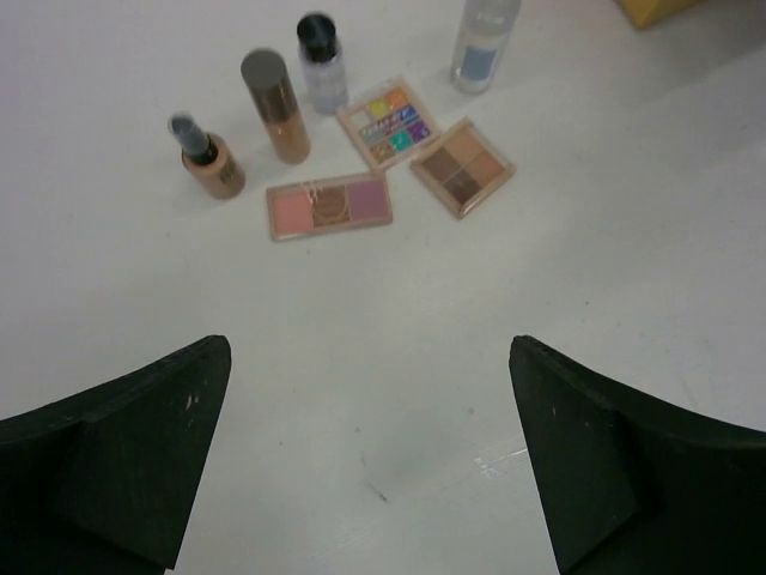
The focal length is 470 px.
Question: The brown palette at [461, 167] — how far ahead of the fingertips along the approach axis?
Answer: 10 in.

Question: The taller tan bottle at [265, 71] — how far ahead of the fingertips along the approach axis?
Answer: 9 in.

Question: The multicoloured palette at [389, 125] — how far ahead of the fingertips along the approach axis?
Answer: 12 in.

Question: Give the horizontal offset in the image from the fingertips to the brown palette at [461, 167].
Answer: 3 in to the right.

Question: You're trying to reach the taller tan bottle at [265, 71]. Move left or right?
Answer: Left.

